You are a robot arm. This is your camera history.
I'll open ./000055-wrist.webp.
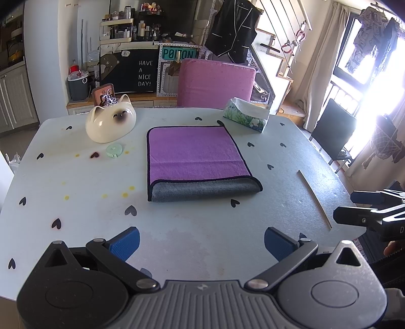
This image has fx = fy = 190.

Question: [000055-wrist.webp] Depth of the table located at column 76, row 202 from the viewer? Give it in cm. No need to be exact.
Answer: 39 centimetres

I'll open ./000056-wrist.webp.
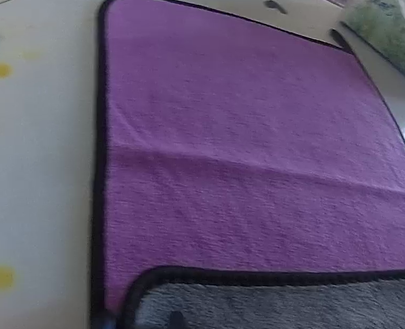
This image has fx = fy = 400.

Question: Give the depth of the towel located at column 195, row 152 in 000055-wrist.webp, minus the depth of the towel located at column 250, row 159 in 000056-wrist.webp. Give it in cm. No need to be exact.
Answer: 32 centimetres

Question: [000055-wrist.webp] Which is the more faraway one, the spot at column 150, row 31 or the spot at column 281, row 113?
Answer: The spot at column 281, row 113

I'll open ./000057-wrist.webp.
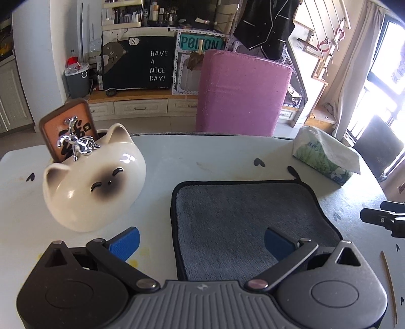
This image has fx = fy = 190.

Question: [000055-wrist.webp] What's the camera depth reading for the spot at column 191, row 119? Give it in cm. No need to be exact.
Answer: 70 centimetres

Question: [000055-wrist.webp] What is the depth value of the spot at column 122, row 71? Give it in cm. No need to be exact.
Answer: 154 centimetres

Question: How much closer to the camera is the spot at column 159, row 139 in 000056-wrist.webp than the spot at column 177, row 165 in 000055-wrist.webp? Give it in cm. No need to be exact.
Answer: 29 centimetres

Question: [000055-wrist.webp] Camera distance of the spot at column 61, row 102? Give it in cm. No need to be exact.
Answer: 146 centimetres

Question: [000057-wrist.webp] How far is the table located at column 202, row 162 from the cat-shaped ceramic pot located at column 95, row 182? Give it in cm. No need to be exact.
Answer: 22 centimetres

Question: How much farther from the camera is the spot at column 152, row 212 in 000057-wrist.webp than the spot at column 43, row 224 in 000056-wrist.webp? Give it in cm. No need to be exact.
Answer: 12 centimetres

